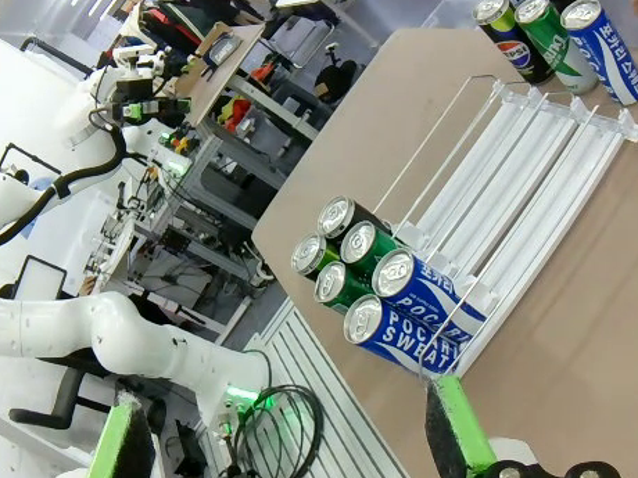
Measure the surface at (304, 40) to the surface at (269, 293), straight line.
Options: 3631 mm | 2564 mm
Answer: 2564 mm
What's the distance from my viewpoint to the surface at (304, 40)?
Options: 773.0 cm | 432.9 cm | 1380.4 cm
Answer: 432.9 cm
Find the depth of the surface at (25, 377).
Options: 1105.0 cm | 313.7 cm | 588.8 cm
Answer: 313.7 cm
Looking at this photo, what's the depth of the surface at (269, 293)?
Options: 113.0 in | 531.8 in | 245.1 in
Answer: 113.0 in
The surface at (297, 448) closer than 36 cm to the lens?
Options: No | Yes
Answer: No
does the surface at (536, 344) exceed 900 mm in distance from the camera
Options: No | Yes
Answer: No
